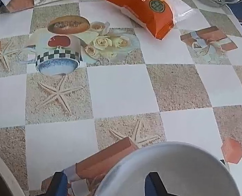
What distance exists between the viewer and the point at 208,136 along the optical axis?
200 mm

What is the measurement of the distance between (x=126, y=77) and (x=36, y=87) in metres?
0.09

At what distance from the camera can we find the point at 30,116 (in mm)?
182

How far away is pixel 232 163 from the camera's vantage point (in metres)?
0.19

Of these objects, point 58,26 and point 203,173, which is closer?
point 203,173

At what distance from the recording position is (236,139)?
0.669ft

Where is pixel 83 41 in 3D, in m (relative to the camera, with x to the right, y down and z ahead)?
(-0.043, -0.066, 0.235)

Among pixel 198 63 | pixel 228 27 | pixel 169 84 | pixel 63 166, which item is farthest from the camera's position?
pixel 228 27

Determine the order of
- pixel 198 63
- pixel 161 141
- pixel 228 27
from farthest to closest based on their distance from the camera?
pixel 228 27 > pixel 198 63 > pixel 161 141

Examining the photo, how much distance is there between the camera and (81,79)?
8.25 inches

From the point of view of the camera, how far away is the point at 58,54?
0.22 meters

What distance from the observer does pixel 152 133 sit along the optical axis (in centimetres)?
19.2

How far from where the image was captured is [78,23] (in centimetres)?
24.9

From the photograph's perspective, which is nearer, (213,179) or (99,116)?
(213,179)

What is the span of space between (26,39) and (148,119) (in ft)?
0.56

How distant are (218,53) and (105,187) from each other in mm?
240

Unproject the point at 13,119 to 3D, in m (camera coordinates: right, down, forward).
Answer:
(-0.102, 0.019, 0.177)

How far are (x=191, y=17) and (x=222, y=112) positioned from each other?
0.16m

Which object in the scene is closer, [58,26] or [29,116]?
[29,116]

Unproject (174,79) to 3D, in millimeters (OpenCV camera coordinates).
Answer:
(60, -21, 228)

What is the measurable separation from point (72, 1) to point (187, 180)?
0.27 meters

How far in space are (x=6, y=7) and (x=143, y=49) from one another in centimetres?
19.1

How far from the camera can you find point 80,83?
0.21 metres
